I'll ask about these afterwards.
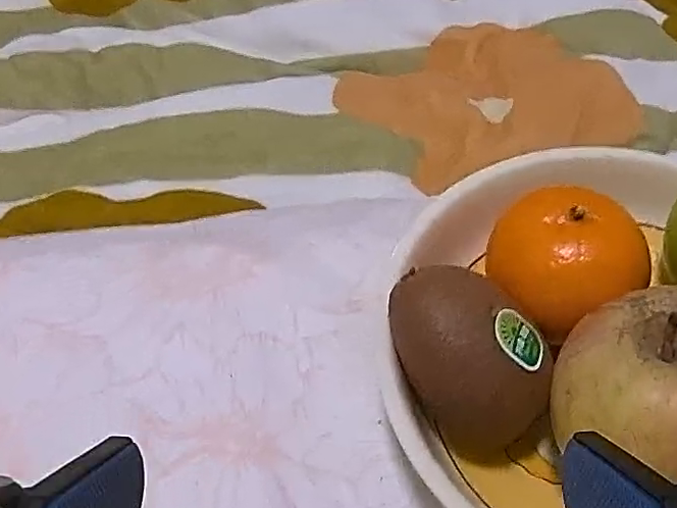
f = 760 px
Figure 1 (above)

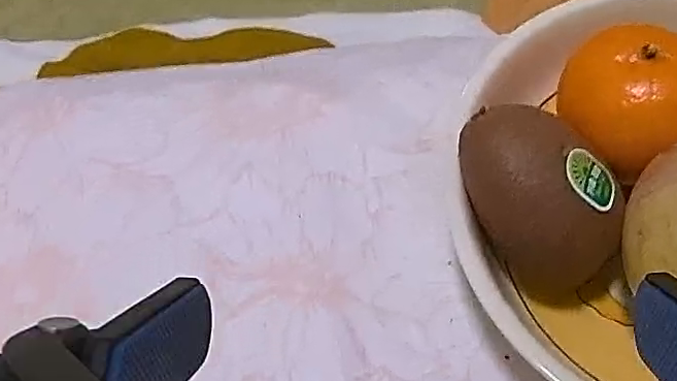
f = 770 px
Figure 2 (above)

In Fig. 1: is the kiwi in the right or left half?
right
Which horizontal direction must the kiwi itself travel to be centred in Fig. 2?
left
